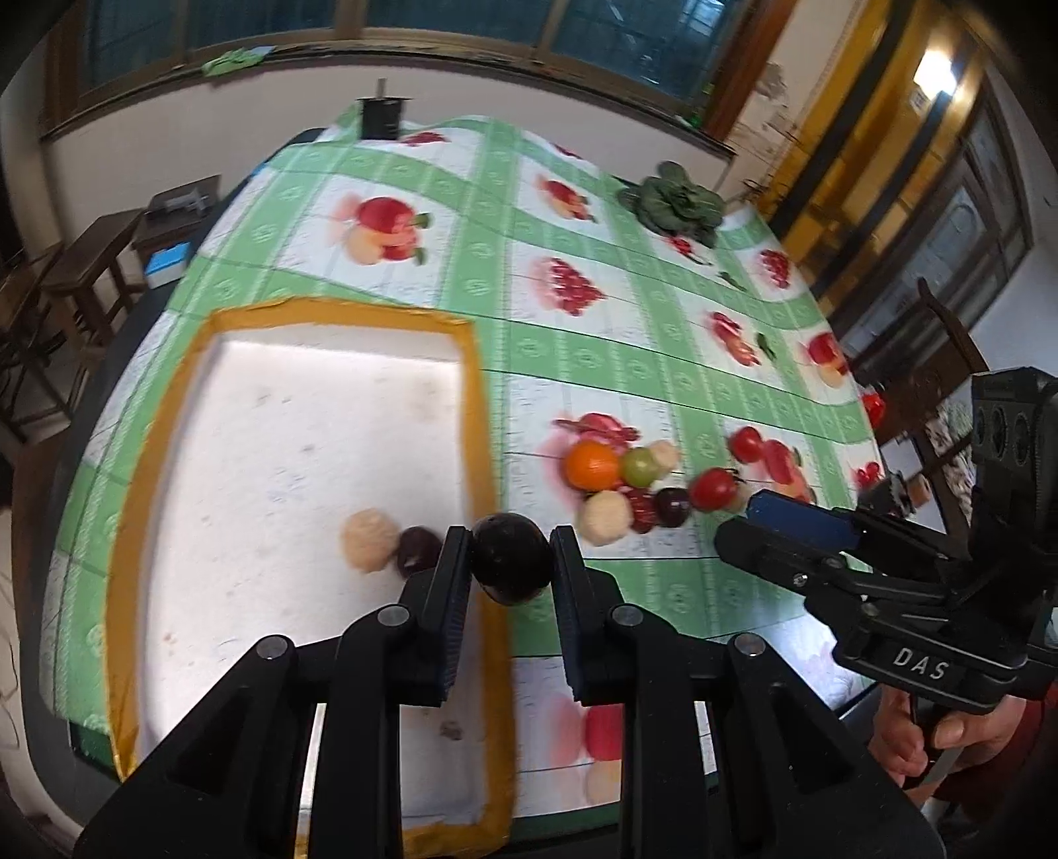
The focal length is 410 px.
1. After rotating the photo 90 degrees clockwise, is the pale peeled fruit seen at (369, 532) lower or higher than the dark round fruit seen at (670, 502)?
higher
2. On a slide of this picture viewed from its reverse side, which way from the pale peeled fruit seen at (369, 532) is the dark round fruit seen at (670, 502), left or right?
left
